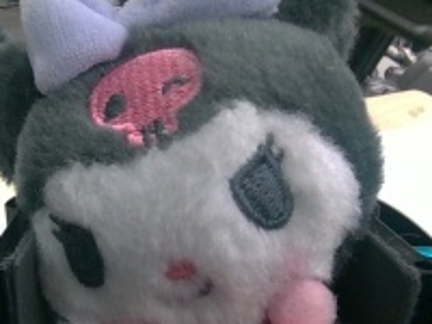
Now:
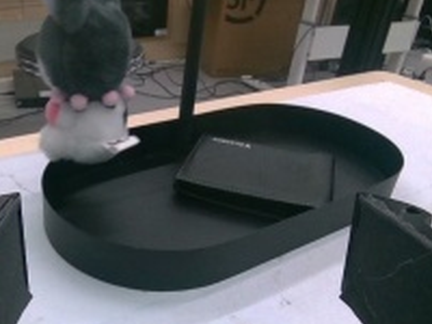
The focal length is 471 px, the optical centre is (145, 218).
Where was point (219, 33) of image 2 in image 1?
out of view
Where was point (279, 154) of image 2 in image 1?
hidden
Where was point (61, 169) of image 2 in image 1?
hidden
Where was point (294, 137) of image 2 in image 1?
hidden
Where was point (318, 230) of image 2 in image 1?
out of view
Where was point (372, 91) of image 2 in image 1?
[420, 140]
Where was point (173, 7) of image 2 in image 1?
out of view
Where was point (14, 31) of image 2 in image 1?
out of view
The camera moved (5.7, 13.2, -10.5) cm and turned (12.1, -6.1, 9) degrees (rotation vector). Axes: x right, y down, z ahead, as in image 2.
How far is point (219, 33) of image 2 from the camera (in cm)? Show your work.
Same point in image 1: out of view, so can't triangulate
Depth ≈ 237.2 cm
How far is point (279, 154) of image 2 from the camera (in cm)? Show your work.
Same point in image 1: hidden, so can't triangulate
Depth ≈ 38.9 cm
